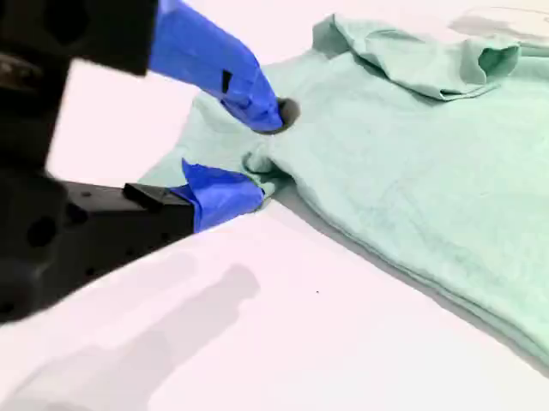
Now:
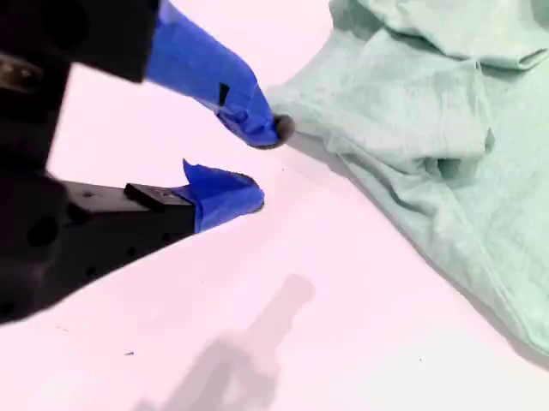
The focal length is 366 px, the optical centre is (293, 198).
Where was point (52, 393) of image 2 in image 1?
out of view
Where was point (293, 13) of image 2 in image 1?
[270, 30]
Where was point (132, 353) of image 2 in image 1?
hidden
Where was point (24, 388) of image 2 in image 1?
out of view
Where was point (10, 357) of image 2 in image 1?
out of view
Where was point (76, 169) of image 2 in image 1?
out of view
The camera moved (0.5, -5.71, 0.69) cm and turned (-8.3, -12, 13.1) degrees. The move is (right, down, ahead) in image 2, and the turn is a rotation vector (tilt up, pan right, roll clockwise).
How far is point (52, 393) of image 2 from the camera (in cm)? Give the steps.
Same point in image 1: out of view, so can't triangulate
Estimated depth ≈ 18.2 cm
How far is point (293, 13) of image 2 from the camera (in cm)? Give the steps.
Same point in image 1: (270, 30)
Lens distortion: too large to triangulate
Estimated depth ≈ 38.0 cm
